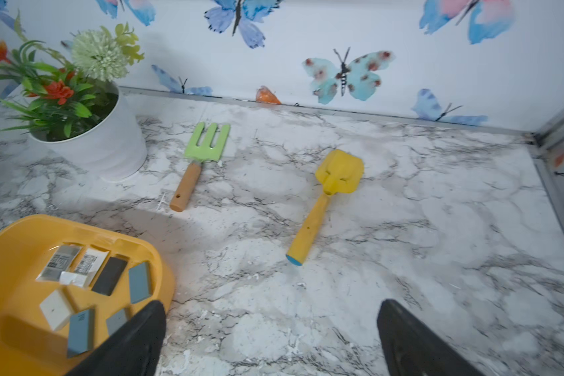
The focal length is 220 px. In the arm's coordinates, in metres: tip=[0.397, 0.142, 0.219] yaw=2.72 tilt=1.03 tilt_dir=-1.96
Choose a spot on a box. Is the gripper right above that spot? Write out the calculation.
Box: at (49, 224)
Where the gripper would land: (275, 330)
Gap right in the picture ≈ -0.314 m
Gap up in the picture ≈ 0.114 m
Picture right, in the arm's axes = (cos(yaw), sin(yaw)) = (cos(2.72), sin(2.72)) = (-0.912, 0.409)
Picture up, in the arm's axes = (-sin(yaw), cos(yaw)) = (-0.409, -0.912)
Move = gap right × picture right + gap up × picture up = -0.314 × (-0.912, 0.409) + 0.114 × (-0.409, -0.912) = (0.240, -0.232) m
Target = tip + move = (0.397, 0.142) + (0.240, -0.232) = (0.637, -0.090) m
Distance to move = √(0.240² + (-0.232)²) = 0.334 m
Lined up (within 0.02 m)? 0.334 ≥ 0.02, so no
